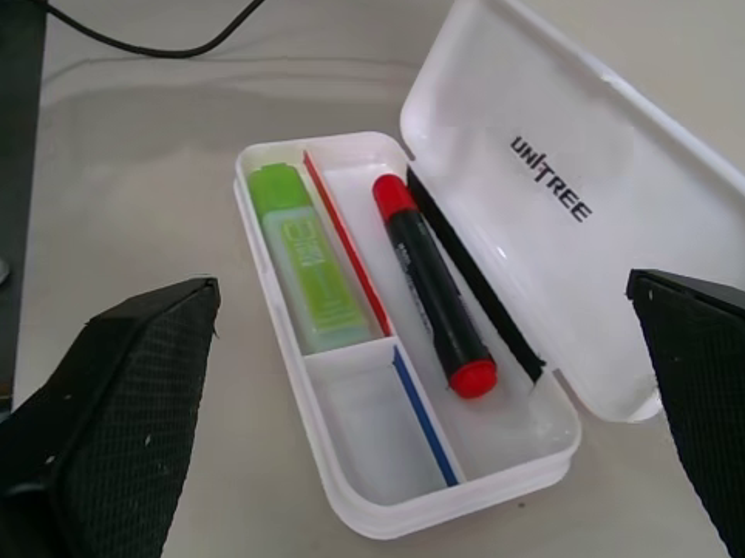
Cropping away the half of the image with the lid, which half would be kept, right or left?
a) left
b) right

a

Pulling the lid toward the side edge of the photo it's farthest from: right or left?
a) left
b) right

a

